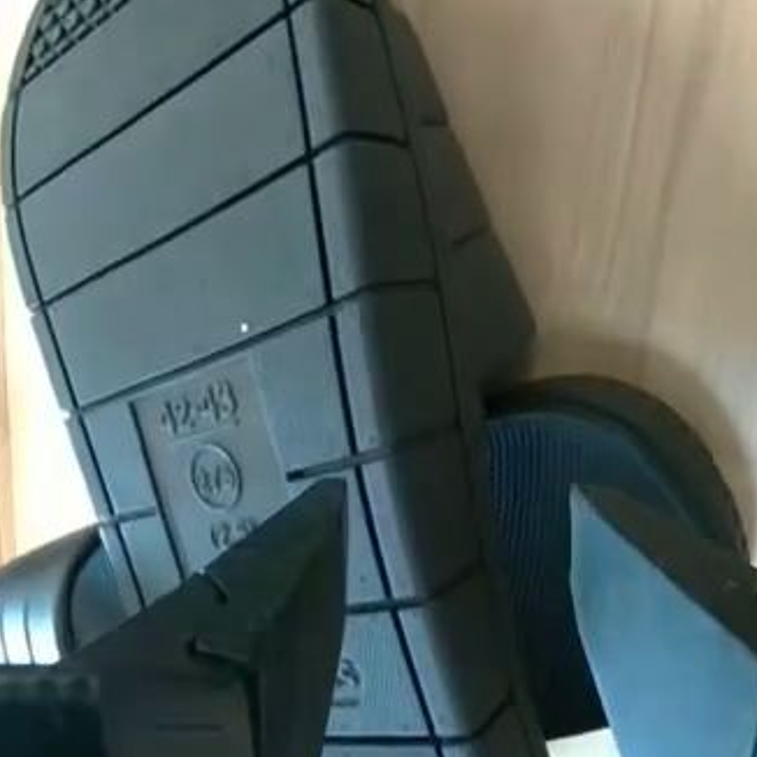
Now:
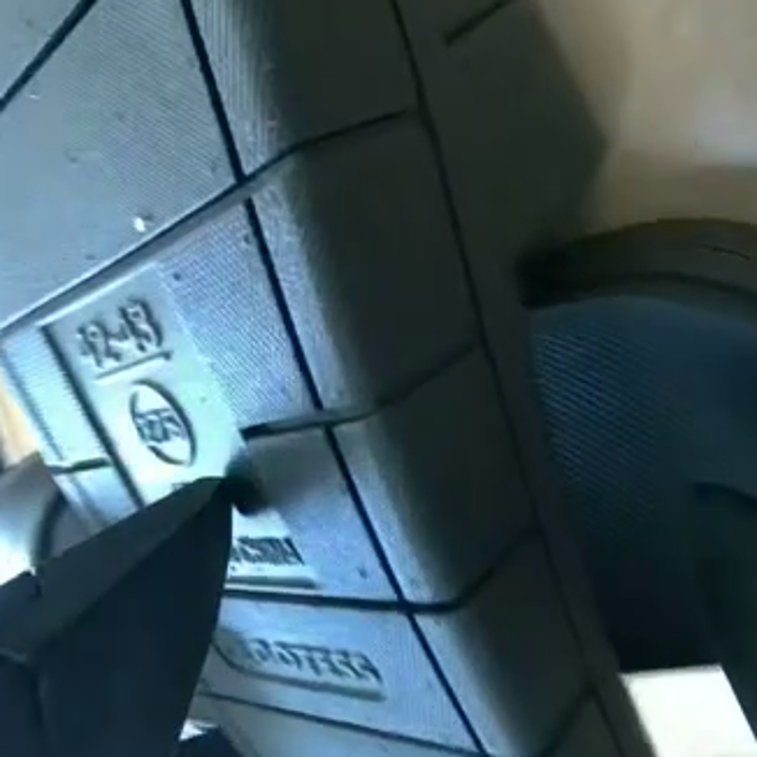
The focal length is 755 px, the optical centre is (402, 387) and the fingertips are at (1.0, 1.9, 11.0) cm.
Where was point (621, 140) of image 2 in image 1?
[542, 324]
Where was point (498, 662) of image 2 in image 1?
[451, 655]
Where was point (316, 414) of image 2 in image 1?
[350, 457]
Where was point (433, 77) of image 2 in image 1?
[443, 264]
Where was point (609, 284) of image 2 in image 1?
[529, 408]
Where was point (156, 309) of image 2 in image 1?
[238, 388]
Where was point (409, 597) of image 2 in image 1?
[396, 596]
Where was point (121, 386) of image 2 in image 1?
[189, 447]
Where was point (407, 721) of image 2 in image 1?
[375, 719]
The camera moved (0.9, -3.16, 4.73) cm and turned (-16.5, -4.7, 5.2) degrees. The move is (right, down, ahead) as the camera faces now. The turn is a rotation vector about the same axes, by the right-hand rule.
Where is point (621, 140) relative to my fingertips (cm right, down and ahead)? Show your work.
Same point in image 1: (542, 324)
Lens distortion: small
With the camera's turn undone = (542, 324) rotated by (16.5, 4.7, -5.2) degrees = (603, 73)
Disparity in y = 73 − 140 = -67 px
Pixels from centre = 73 − 387 = -314 px
Depth = (focal length × move down − pixels from centre × move ahead) ÷ disparity = (755 × (-3.16) − (-314) × 4.73) ÷ (-67) = (-2385.8 − (-1485.22)) ÷ (-67) = -900.58 ÷ (-67) = 13.4 cm
Right of the camera = (x − centre x) × depth ÷ focal length = (621 − 402) × 13.4 ÷ 755 = 3.9 cm
Down from the camera = (y − centre y) × depth ÷ focal length = (140 − 387) × 13.4 ÷ 755 = -4.4 cm
From the fingertips = (right, down, depth) − fingertips = (3.9, -4.4, 13.4) − (1.0, 1.9, 11.0) = (2.9, -6.3, 2.4) cm
Would closing now pinch that exact spot? no
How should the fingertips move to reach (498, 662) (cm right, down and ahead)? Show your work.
Same point in image 1: (451, 655)
Lens distortion: small
With the camera's turn undone = (451, 655) rotated by (16.5, 4.7, -5.2) degrees = (523, 421)
Disparity in y = 421 − 662 = -241 px
Pixels from centre = 421 − 387 = 34 px
Depth = (focal length × move down − pixels from centre × move ahead) ÷ disparity = (755 × (-3.16) − 34 × 4.73) ÷ (-241) = (-2385.8 − 160.82) ÷ (-241) = -2546.62 ÷ (-241) = 10.6 cm
Right of the camera = (x − centre x) × depth ÷ focal length = (498 − 402) × 10.6 ÷ 755 = 1.3 cm
Down from the camera = (y − centre y) × depth ÷ focal length = (662 − 387) × 10.6 ÷ 755 = 3.9 cm
From the fingertips = (right, down, depth) − fingertips = (1.3, 3.9, 10.6) − (1.0, 1.9, 11.0) = (0.3, 2.0, -0.4) cm
Would closing now pinch that exact spot? maybe
